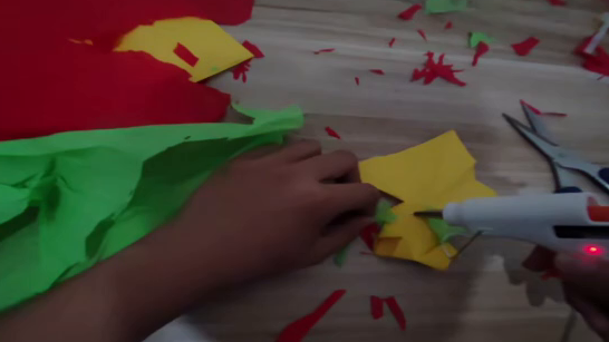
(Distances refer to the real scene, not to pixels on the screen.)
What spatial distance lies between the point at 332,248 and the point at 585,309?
131mm

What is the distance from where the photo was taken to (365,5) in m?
0.306

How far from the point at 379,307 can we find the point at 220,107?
8.08 inches

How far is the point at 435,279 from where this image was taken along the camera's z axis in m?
0.226

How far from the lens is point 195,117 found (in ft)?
0.781

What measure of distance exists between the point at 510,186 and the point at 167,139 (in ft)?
0.808

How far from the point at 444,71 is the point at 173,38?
0.204 m

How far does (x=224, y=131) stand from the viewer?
20.0 cm

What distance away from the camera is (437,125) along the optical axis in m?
0.275

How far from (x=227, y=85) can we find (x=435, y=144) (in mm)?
158

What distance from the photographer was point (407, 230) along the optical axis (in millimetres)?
223

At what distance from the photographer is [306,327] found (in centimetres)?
19.9

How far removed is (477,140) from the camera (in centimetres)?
27.7

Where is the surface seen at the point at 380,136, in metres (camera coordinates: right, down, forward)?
(0.057, -0.033, 0.264)

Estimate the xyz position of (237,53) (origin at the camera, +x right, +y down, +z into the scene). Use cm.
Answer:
(-4.7, -11.0, 26.5)

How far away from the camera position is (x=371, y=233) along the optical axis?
0.229 metres

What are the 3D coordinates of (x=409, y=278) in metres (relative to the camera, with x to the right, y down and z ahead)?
(0.070, 0.096, 0.223)
